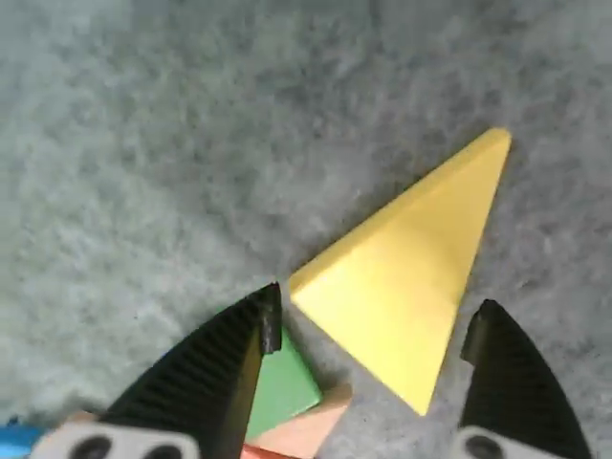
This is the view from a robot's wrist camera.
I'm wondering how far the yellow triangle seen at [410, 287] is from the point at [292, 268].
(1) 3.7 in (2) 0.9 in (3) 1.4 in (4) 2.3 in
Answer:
3
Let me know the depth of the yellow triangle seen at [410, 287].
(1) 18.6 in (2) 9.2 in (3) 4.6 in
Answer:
3
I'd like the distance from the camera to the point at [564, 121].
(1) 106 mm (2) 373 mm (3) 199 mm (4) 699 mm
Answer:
1
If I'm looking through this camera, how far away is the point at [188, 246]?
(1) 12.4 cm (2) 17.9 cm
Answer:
1
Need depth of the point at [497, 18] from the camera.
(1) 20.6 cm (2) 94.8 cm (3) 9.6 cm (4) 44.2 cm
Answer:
3
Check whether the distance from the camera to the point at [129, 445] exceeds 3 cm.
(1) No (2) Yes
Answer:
2
